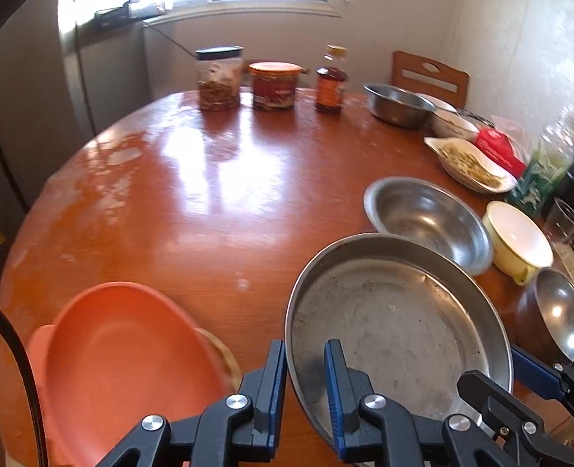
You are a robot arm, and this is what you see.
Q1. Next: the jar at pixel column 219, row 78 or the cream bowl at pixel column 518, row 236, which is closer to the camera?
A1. cream bowl

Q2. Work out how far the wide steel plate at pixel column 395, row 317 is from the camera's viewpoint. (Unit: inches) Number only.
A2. 5.7

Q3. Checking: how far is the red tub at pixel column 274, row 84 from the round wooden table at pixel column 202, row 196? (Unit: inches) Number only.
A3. 12.3

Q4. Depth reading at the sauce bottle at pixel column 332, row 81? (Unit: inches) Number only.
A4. 19.4

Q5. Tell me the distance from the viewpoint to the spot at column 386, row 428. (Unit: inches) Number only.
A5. 2.2

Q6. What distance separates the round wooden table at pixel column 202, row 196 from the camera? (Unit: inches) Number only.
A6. 12.8

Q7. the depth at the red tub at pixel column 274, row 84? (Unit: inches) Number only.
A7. 19.5

